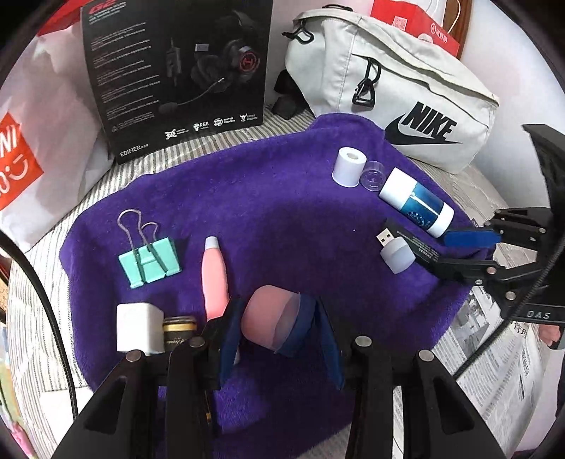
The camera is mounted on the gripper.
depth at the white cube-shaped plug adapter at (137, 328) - 9.5 cm
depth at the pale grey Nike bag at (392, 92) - 18.9 cm
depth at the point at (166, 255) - 13.6 cm
